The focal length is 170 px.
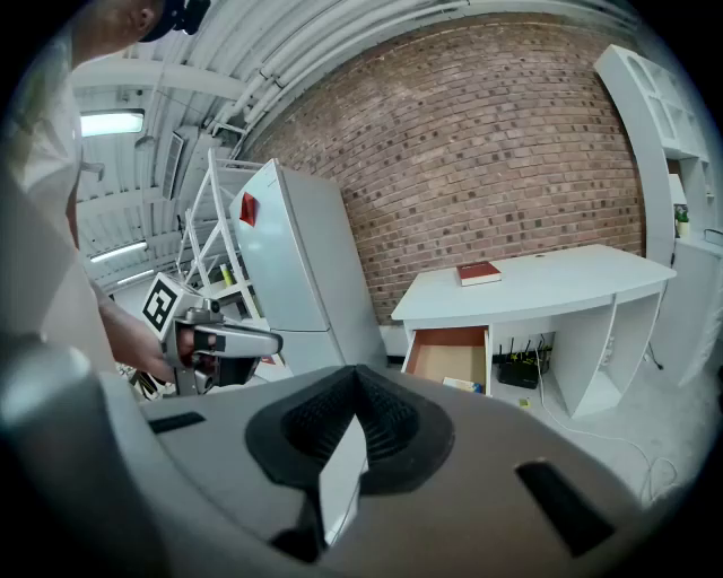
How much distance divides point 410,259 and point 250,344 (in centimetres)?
107.4

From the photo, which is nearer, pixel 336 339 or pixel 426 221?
pixel 336 339

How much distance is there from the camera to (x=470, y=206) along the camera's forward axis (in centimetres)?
84.0

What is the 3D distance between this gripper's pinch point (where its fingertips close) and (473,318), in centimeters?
51.8

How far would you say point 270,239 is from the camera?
2.500 ft

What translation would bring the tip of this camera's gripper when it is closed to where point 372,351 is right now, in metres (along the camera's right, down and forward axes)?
(0.089, 0.439, 1.071)

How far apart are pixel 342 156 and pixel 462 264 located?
1.11m

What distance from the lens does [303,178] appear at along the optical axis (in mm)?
796

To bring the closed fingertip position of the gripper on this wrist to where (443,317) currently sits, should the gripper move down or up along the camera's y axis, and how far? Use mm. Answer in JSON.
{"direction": "down", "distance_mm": 59}

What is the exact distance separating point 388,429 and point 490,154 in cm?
123.8

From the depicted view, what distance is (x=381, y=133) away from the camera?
905mm

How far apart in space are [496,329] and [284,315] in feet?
4.11

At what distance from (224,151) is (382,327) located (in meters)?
2.44

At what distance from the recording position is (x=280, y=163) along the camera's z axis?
1.31 metres

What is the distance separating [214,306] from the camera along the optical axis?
202 mm

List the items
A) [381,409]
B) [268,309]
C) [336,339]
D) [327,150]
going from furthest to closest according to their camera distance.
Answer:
[327,150]
[268,309]
[336,339]
[381,409]

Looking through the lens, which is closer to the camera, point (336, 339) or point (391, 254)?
point (336, 339)

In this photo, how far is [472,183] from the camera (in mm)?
791

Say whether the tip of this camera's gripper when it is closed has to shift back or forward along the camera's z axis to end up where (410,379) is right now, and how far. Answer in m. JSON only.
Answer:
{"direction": "back", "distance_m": 0.024}

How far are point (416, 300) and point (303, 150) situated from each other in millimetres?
1468

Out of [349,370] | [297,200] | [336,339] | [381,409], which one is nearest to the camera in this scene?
[381,409]

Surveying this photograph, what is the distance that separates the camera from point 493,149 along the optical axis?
664mm

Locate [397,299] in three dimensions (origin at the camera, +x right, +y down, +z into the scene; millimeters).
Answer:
(268, 121, 1244)

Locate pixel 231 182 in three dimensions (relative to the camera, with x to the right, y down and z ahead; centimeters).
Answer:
(-100.8, -78.7, 102.1)

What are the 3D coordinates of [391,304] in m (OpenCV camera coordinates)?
(0.232, 0.158, 1.277)

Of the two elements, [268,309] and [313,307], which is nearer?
[313,307]

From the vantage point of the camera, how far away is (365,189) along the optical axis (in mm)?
1088
